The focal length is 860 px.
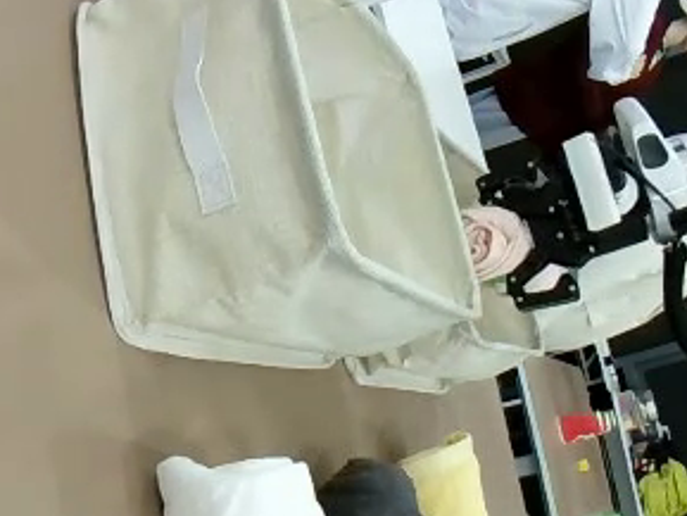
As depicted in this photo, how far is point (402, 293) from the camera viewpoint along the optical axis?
0.491 meters

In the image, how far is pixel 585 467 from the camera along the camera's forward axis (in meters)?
2.497

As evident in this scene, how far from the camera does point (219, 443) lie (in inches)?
19.72

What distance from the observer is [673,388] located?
12.162 feet

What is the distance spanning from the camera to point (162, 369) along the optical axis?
0.469 m

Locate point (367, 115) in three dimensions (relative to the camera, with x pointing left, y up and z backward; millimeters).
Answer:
(-20, 119, -709)

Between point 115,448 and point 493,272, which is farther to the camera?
point 493,272

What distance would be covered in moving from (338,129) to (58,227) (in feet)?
1.107

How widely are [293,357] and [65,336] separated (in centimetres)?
22.9

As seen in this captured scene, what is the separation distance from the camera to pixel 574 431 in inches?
93.47

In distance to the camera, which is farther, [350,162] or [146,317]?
[350,162]

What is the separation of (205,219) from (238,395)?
0.148 metres

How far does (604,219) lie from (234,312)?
358mm

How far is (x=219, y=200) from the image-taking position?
431 millimetres

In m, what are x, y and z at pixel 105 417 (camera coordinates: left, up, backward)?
(0.118, -0.078, -0.411)

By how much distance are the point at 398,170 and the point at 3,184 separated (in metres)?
0.371

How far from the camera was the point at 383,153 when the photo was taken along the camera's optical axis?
0.705 m

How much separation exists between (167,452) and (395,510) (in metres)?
0.180

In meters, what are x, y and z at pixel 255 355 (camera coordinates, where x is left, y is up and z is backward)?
(0.057, -0.063, -0.557)

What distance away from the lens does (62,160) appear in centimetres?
44.3
